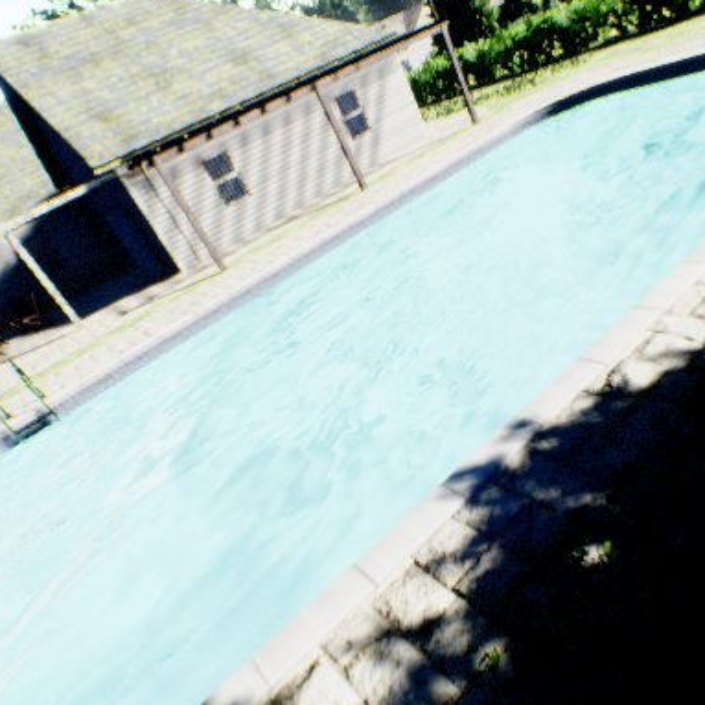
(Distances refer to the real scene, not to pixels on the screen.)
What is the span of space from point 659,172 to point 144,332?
14154mm

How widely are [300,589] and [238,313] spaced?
7.33m

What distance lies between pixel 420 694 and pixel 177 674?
17.3 ft

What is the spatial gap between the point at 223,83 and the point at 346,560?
16.3 metres

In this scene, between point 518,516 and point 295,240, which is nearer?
point 518,516

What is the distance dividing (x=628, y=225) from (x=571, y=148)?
4004 mm

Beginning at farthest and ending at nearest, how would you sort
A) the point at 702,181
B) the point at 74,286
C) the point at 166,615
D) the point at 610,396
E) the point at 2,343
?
1. the point at 74,286
2. the point at 2,343
3. the point at 702,181
4. the point at 166,615
5. the point at 610,396

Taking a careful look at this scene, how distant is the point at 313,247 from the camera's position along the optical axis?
14.1 metres

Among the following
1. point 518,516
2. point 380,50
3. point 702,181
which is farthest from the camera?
point 380,50

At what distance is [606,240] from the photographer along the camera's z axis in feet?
45.1

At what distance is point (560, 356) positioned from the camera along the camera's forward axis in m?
9.84

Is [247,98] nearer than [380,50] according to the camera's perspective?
No

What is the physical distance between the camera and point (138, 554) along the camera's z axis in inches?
368

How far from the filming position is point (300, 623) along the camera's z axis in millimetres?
3806

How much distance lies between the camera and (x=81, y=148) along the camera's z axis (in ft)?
58.0

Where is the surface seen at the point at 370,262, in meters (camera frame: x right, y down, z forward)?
(0.55, -2.23, 14.87)

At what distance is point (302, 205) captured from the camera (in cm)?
2023

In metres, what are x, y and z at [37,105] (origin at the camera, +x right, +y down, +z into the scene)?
(-8.75, -6.98, 18.74)

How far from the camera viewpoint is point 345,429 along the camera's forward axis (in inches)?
428

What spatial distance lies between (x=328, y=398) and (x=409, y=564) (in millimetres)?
8644

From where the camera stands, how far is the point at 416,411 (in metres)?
10.3

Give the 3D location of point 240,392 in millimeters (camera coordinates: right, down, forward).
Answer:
(-2418, 937, 13796)
